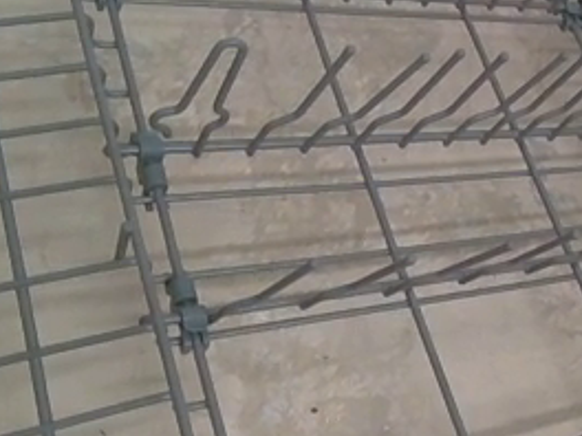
From the camera, how far is the spot at pixel (146, 62) (meters)?
That's 0.49 m.

Work out how far the spot at pixel (137, 293) is from the camera's viewpoint. (in meters)
Approximately 0.41 m.

the spot at pixel (263, 9) vs the spot at pixel (104, 379), which is further away
The more distant is the spot at pixel (263, 9).

camera to the spot at pixel (78, 1) distance pls
(in meters)
The depth is 0.40 m.

Compute the depth of the spot at pixel (439, 219) in camera coordinates. (in meters)
The depth is 0.49 m.

Depth estimate for the spot at pixel (435, 157), please. (in meters)
Its depth is about 0.52 m.

